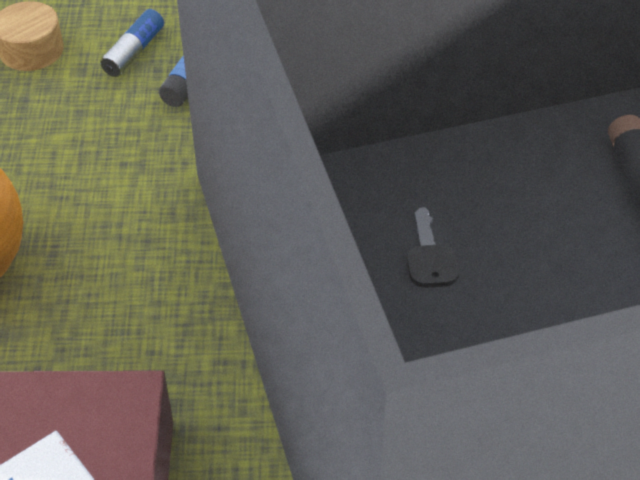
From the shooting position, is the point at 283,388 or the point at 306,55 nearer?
the point at 283,388

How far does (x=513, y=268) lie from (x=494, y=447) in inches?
10.91

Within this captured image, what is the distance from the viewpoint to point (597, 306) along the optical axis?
594 millimetres

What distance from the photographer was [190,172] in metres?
0.659

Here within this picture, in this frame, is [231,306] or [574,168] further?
[574,168]

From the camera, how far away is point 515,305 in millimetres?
594

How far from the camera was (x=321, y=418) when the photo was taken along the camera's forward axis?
1.363 feet

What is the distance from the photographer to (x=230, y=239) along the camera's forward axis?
56.9cm

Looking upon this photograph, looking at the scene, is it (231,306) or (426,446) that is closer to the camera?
(426,446)

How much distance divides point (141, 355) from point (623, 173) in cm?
27.6

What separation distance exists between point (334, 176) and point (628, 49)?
0.180m

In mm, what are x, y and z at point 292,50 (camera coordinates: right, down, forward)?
(-14, -94, 601)

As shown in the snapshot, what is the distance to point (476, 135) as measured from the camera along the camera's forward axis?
67.2 centimetres

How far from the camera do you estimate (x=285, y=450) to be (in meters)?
0.539

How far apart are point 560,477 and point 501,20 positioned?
321mm

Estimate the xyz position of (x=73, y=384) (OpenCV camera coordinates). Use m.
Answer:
(-0.106, 0.062, 0.517)

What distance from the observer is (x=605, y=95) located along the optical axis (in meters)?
0.693
